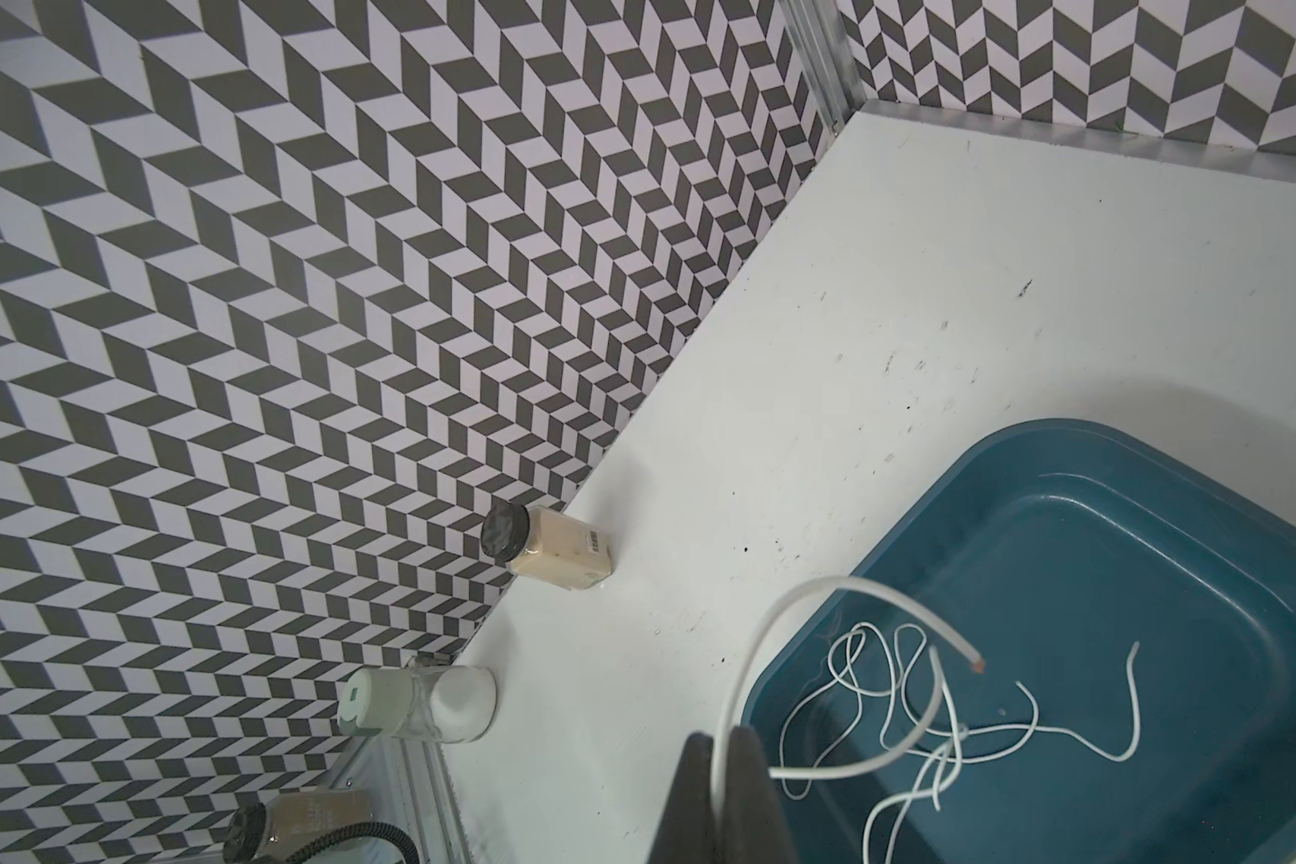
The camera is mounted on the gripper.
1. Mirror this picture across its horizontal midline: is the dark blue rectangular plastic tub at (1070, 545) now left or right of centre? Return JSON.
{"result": "right"}
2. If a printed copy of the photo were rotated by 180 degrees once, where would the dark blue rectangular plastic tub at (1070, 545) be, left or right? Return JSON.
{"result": "left"}
